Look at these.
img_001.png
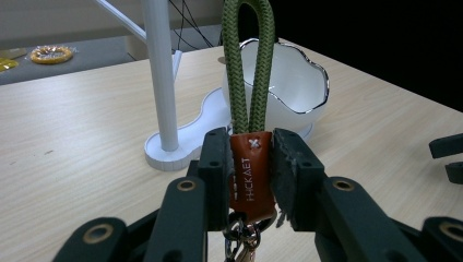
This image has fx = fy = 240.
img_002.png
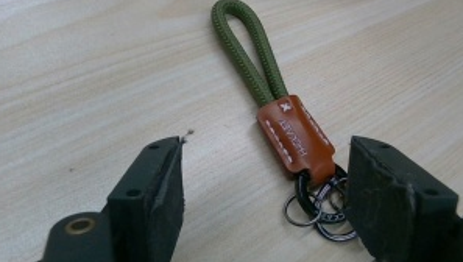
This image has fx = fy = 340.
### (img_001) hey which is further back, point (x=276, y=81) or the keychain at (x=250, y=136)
Point (x=276, y=81).

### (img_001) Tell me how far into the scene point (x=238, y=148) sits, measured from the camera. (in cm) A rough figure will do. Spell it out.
Nine centimetres.

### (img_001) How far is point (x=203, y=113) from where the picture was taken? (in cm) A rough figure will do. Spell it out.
Thirty-four centimetres.

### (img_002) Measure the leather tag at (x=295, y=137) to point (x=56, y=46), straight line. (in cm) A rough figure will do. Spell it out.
Twelve centimetres.

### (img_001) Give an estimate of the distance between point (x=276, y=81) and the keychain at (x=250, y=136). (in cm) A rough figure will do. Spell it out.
Twenty-eight centimetres.

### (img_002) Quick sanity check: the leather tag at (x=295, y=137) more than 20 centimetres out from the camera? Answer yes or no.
No.

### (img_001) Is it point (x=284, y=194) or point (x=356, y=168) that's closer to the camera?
Point (x=284, y=194).

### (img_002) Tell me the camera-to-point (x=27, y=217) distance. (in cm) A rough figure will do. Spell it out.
Twelve centimetres.

